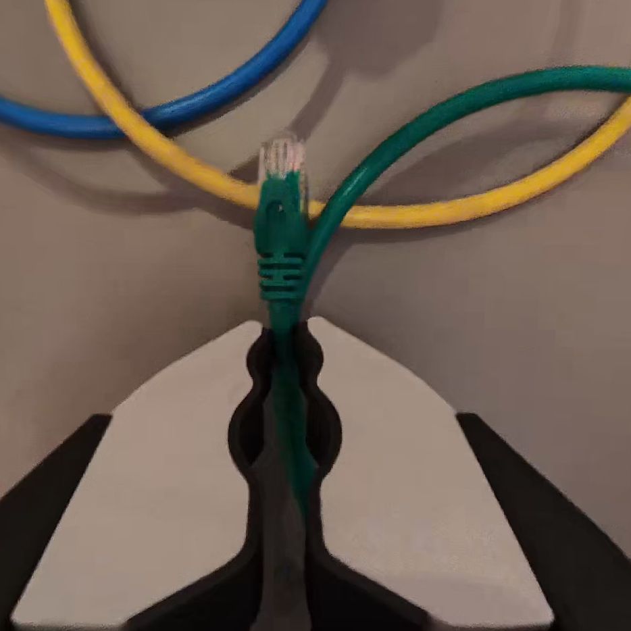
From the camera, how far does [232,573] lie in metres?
0.065

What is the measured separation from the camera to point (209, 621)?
65mm

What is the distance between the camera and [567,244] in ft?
0.527

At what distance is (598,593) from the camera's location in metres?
0.064

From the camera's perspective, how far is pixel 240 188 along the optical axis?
0.489ft

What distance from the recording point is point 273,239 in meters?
0.135

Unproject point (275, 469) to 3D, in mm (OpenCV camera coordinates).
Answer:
(-11, 43, 145)

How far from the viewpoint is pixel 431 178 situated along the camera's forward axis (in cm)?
16.1

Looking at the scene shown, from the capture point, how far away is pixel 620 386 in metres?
0.154

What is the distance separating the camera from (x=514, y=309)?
156mm
